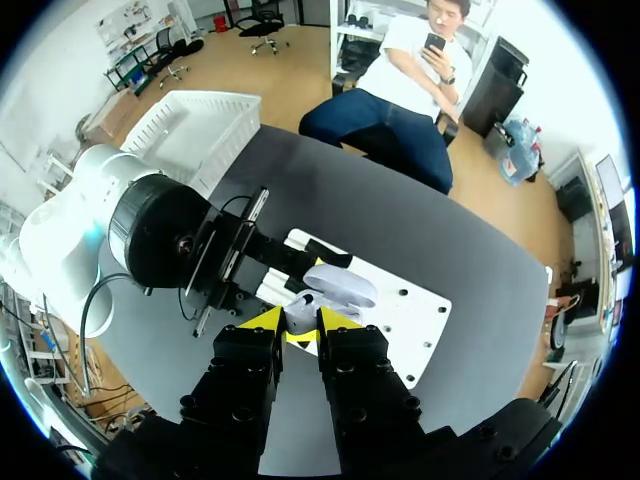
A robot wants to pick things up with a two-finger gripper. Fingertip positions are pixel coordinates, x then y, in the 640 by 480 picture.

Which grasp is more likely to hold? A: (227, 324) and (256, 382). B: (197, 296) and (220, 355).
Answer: B

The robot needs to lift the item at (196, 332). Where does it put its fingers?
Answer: [[200, 321], [224, 327]]

